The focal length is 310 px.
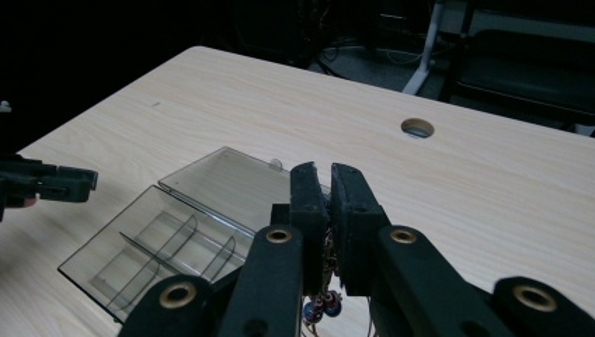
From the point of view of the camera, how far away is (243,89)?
576 millimetres

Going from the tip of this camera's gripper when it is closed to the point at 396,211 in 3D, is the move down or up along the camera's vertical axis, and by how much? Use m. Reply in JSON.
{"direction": "down", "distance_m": 0.045}

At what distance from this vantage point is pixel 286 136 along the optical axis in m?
0.474

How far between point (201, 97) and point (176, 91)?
0.195 feet

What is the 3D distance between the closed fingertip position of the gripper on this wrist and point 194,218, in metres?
0.280

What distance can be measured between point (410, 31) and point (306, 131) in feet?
5.712

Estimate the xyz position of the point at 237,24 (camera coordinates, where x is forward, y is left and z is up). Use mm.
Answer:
(1563, 304, 739)

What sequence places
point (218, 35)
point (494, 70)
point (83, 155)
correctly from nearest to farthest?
point (83, 155) → point (494, 70) → point (218, 35)

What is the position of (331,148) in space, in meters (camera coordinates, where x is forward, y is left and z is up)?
(0.450, -0.051, 0.030)

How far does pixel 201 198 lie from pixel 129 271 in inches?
4.55

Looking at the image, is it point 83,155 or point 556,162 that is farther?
point 83,155

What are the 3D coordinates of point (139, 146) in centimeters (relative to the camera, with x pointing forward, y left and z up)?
(48.1, 24.9, 3.4)

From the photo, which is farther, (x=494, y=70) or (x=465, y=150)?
(x=494, y=70)

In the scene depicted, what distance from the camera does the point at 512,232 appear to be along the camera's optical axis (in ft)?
1.111

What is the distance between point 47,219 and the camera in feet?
1.292

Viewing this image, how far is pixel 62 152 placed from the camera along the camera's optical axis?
1.592 ft

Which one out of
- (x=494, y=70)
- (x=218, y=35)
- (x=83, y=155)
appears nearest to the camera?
(x=83, y=155)

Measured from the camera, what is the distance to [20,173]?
0.316 meters

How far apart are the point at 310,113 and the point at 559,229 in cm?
35.8

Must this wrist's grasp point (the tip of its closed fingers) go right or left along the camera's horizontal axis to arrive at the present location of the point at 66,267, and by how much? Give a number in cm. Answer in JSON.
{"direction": "left", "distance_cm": 23.7}

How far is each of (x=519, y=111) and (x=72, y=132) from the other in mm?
1123

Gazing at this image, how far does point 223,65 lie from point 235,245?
439 mm

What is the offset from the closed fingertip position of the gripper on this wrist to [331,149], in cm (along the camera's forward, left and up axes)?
(33.6, -4.2, 3.4)

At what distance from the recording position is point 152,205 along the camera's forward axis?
1.221 feet

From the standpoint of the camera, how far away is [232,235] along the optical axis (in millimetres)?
330

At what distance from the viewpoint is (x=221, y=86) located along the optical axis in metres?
0.586
